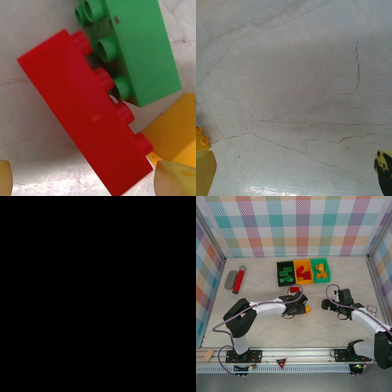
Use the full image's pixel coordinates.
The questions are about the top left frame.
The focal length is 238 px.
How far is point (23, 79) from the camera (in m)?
0.106
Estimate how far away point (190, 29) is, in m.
0.124
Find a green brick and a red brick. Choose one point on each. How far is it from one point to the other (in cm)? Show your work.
Green brick: at (133, 17), depth: about 8.2 cm
Red brick: at (85, 120), depth: about 8.2 cm
Offset across the image: about 3.9 cm
Depth offset = 8.2 - 8.2 = 0.0 cm
Distance = sqrt(offset across the image^2 + depth offset^2) = sqrt(3.9^2 + 0.0^2) = 3.9 cm
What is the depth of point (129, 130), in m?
0.089
